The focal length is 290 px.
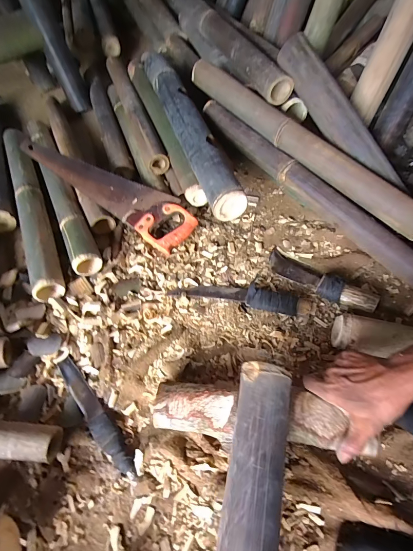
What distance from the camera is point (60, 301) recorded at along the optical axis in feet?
2.054

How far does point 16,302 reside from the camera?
0.636 metres

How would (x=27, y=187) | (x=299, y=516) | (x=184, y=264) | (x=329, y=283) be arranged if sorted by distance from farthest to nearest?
(x=27, y=187), (x=184, y=264), (x=329, y=283), (x=299, y=516)

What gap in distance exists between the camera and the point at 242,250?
68.5 cm

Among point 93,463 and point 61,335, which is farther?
point 61,335

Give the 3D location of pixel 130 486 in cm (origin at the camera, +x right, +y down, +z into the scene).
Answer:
(-12.1, 33.3, 46.3)

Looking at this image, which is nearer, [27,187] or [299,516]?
[299,516]

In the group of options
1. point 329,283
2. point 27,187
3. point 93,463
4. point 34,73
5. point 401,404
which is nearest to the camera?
point 401,404

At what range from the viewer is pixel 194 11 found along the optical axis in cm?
91.0

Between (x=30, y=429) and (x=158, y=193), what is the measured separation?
53.4 centimetres

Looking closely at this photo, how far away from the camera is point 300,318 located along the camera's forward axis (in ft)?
1.914

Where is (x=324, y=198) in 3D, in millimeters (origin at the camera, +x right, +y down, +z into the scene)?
(259, -169, 640)

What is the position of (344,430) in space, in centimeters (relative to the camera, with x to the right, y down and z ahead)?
(19.4, 21.8, 41.4)

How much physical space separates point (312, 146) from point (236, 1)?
824 mm

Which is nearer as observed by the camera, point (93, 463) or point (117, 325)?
point (93, 463)

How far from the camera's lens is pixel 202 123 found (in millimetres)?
680

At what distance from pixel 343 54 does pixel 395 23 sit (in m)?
0.331

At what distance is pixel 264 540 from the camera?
0.320 metres

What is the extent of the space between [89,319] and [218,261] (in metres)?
0.302

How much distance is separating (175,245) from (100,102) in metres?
0.675

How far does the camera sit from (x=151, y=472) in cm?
46.8

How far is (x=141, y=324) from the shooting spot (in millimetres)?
600

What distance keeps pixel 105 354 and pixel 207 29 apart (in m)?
0.941
